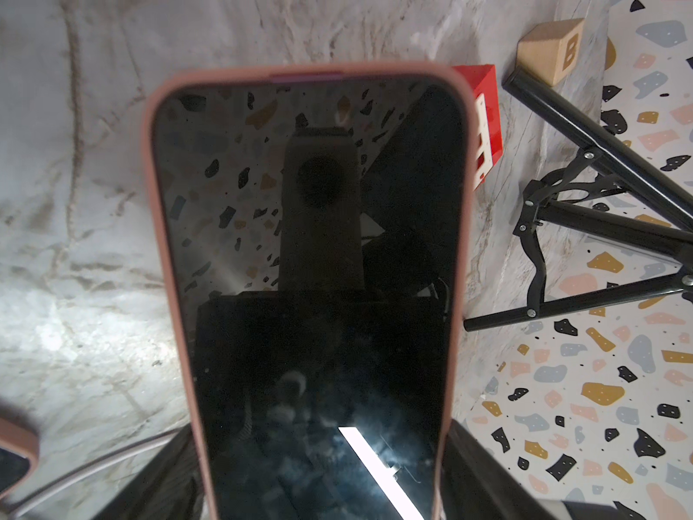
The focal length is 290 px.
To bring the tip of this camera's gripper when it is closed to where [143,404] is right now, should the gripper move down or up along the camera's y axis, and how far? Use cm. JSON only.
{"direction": "down", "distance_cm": 2.1}

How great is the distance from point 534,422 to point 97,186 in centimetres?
83.7

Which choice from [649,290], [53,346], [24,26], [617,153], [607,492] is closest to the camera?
[24,26]

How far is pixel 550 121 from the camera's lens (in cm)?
24.4

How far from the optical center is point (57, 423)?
12.3 cm

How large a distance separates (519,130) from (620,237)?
13.2 cm

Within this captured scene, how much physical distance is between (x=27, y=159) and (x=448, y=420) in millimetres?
150

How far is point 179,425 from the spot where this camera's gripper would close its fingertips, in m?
0.130

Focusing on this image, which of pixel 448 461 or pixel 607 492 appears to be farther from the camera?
pixel 607 492

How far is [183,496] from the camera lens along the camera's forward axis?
0.239 ft

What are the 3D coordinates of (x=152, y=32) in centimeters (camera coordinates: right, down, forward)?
(-6.6, -7.2, 9.6)

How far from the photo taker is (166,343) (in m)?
0.144

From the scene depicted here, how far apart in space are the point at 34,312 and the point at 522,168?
401mm

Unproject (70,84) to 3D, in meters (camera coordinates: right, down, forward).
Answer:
(-0.089, -0.053, 0.088)

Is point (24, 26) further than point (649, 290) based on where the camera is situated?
No

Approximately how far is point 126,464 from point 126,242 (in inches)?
5.14

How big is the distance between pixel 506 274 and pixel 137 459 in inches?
18.09

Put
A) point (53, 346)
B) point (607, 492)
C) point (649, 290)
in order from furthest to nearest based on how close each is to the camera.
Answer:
point (607, 492) > point (649, 290) > point (53, 346)

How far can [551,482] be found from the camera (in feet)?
2.048

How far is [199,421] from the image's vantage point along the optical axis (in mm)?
70

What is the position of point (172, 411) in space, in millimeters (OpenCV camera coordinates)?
(-104, 84, 162)

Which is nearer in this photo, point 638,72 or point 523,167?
point 523,167

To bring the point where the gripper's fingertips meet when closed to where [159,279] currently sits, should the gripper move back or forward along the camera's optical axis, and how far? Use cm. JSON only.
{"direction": "forward", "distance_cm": 3.7}

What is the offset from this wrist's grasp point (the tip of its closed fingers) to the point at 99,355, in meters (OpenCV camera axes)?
(-0.107, -0.012, 0.032)

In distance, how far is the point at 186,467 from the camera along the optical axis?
0.240 feet

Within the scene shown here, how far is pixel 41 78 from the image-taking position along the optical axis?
0.273 ft

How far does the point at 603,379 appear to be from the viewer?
63.5 cm
